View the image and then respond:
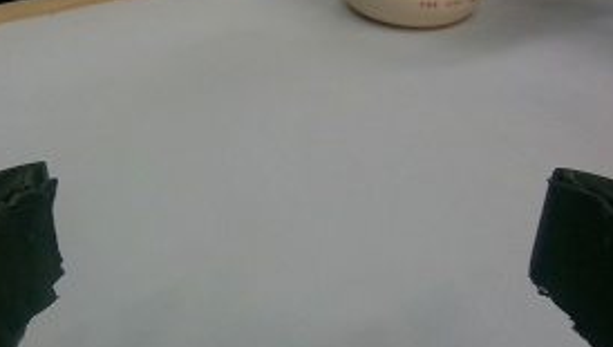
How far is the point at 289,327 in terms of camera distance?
6.80 inches

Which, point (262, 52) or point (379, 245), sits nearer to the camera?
point (379, 245)

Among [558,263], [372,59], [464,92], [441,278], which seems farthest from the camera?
[372,59]

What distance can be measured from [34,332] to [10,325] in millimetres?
112

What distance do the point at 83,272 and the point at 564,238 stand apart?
16.4 cm

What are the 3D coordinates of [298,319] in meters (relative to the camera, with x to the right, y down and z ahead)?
(-0.003, 0.052, 0.176)

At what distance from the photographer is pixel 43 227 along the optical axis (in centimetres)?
7.7

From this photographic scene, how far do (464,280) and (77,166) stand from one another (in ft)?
0.593

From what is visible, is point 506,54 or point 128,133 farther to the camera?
point 506,54

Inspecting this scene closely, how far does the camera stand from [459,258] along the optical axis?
20.3 cm

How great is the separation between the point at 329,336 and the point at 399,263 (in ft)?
0.147

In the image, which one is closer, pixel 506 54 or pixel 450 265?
pixel 450 265

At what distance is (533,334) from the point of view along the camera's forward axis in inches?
7.09

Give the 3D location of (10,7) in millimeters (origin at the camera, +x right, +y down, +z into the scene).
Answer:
(-271, -152, 411)

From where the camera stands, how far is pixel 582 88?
30.9 cm

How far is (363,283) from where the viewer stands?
0.624 ft

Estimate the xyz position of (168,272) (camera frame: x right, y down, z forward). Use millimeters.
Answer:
(-54, 39, 186)

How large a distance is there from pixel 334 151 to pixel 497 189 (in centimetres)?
7.7

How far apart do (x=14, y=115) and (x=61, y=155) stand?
0.052 meters

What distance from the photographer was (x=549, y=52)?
342mm

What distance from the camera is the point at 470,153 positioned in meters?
0.255

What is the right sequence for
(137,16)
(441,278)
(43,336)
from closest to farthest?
1. (43,336)
2. (441,278)
3. (137,16)

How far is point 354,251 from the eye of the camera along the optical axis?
0.201 metres
